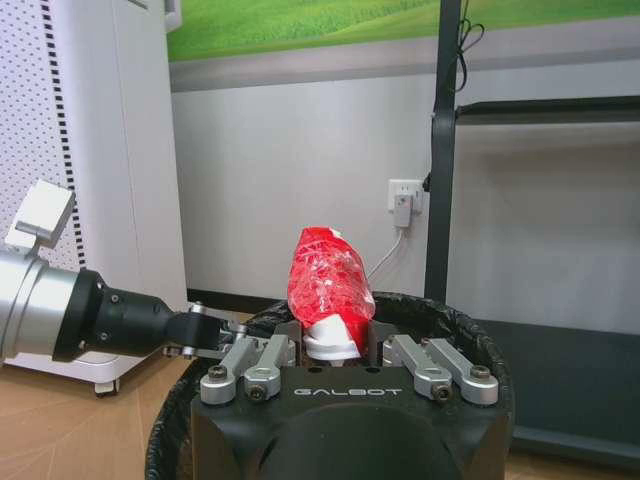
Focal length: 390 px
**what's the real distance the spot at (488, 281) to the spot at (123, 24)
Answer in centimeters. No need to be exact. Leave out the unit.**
101

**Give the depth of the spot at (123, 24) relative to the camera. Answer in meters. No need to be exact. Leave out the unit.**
0.76

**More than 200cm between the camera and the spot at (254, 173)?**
no

